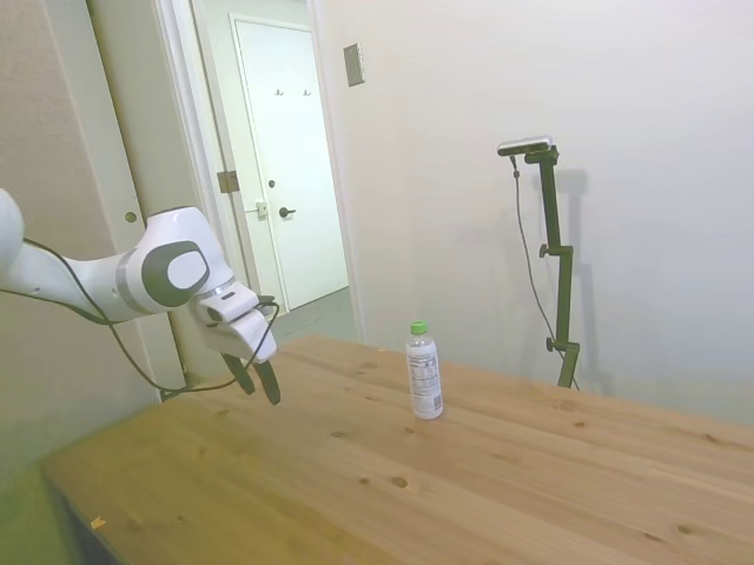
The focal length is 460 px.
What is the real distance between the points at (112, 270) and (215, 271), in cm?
13.8
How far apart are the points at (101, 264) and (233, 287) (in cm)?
18.3
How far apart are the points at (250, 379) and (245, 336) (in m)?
0.187
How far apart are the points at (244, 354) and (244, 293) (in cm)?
9.9
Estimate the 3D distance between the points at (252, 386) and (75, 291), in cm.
33.6
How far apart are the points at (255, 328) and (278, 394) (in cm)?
14.8
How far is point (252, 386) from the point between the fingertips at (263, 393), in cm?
4.1
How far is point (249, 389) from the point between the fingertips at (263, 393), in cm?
4.1
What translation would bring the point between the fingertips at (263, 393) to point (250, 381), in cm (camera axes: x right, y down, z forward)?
-3.0, -1.5, 2.7
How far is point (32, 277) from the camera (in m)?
0.571
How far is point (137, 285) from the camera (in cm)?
60.3
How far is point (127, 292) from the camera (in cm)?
61.2
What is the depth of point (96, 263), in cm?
65.7
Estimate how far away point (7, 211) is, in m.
0.454
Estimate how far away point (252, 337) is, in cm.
69.5
